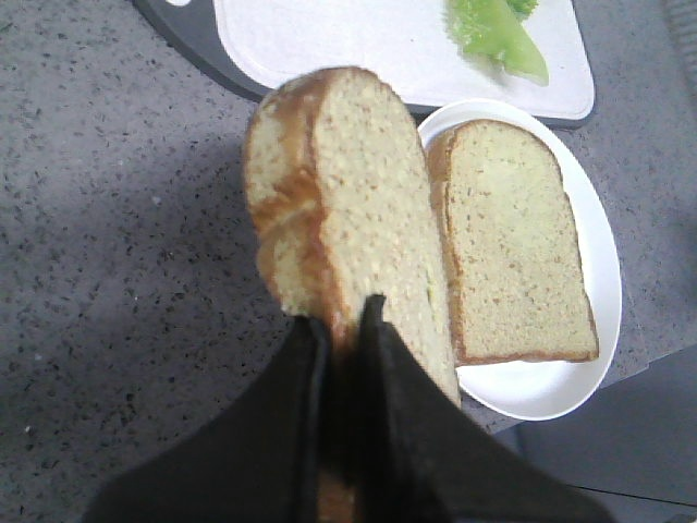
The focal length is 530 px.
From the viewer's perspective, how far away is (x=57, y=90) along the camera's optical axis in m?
0.21

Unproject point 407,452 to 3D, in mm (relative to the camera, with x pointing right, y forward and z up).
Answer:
(8, 70, -28)

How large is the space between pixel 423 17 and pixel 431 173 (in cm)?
11.1

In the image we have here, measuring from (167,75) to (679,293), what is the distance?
1.330 feet

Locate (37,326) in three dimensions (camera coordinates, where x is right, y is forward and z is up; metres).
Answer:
(-0.110, 0.190, -0.031)

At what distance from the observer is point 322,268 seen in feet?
0.37

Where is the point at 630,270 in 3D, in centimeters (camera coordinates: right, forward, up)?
(20.7, 39.7, -2.5)

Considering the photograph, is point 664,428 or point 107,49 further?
point 664,428

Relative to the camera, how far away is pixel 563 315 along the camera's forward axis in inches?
12.22

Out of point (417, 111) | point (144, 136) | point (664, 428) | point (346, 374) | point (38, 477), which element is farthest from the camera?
point (664, 428)

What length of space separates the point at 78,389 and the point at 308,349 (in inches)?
5.16

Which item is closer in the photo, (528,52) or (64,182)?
(64,182)

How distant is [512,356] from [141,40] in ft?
0.78

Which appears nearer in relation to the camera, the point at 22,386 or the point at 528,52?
the point at 22,386

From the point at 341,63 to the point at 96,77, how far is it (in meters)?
0.13

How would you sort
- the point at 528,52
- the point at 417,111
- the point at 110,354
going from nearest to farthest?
the point at 110,354 < the point at 417,111 < the point at 528,52

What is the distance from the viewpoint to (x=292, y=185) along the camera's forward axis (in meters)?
0.12

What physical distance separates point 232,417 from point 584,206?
1.108ft

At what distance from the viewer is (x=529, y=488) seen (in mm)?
62

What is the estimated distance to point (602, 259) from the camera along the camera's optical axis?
0.36m

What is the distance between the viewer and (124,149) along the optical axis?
8.76 inches

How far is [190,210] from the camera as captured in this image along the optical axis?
0.23 m

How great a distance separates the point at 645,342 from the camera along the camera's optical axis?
384 mm
